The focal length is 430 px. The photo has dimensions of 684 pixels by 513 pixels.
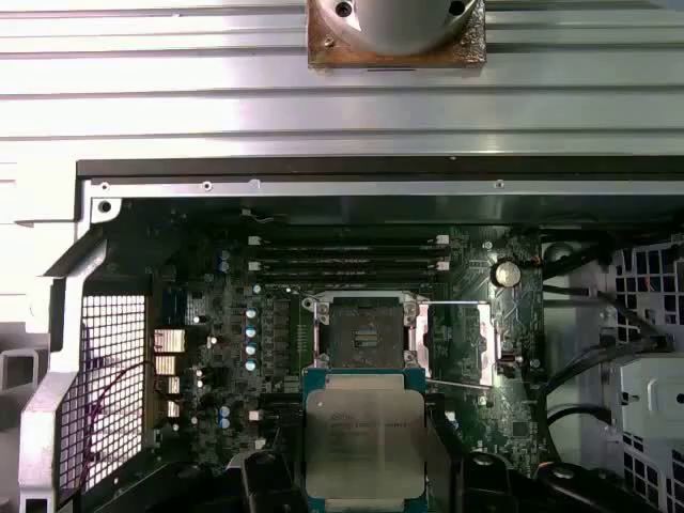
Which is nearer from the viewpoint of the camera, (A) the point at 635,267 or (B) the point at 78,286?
(B) the point at 78,286

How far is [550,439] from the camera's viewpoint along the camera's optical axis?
1.068 ft

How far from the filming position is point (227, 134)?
0.372 m

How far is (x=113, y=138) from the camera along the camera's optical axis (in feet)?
1.226

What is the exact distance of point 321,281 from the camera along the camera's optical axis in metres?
0.344

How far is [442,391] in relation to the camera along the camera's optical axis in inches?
13.28

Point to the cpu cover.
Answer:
(480, 342)

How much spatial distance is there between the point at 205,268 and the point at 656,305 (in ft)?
1.120

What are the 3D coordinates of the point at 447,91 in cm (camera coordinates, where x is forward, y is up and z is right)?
(37.2, 14.9, 9.5)

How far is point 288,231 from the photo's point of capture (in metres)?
0.347

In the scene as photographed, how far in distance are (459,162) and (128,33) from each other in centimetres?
34.4

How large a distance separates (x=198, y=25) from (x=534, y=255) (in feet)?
1.166

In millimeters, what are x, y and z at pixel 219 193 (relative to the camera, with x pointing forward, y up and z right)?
(200, 32, -57)

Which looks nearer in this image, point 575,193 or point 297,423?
point 297,423

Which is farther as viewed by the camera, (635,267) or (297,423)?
(635,267)

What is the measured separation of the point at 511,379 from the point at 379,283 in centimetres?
13.0

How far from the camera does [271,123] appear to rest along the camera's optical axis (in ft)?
1.224

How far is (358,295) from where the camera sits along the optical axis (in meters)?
0.342
